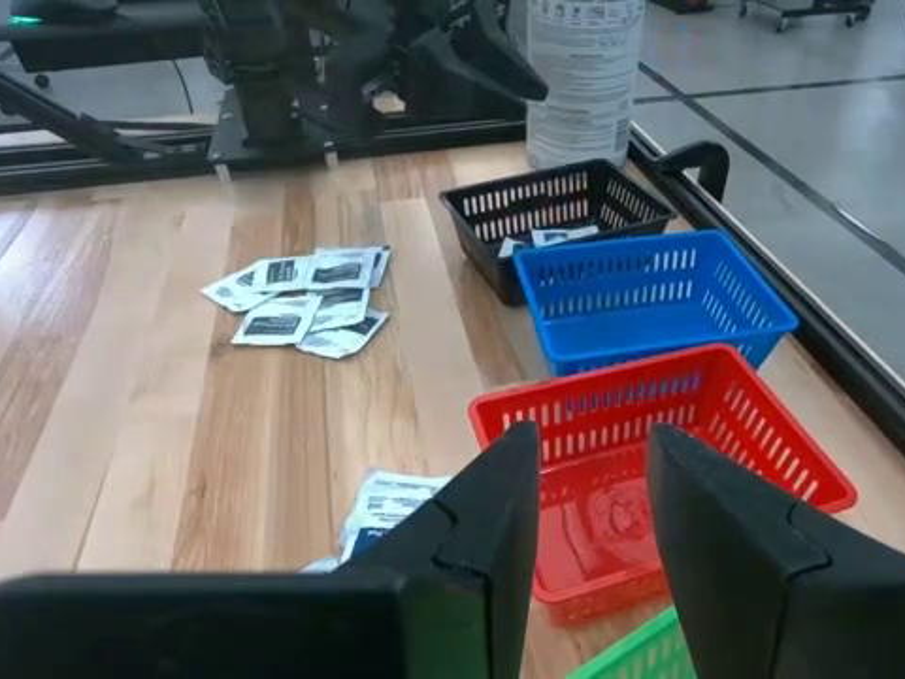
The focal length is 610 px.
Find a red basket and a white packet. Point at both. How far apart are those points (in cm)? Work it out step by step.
Red basket: at (696, 389), depth ≈ 34.9 cm
White packet: at (278, 321), depth ≈ 43.9 cm
Difference in the image plane ≈ 28.0 cm
Depth difference = 43.9 - 34.9 = 9.0 cm
Total distance = sqrt(difference in the image plane^2 + depth difference^2) = sqrt(28.0^2 + 9.0^2) = 29.4 cm
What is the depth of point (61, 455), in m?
0.348
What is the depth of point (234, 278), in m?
0.480
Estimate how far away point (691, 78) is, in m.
3.306
